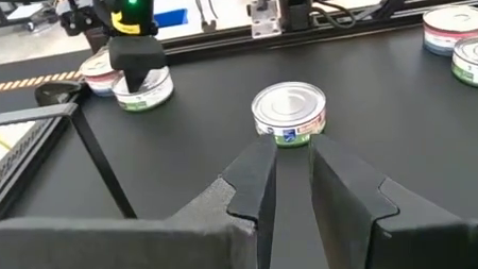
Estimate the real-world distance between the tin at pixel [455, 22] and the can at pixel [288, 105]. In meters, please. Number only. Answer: 0.280
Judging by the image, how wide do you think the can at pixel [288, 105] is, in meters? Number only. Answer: 0.082
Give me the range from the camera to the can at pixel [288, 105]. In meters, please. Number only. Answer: 0.400
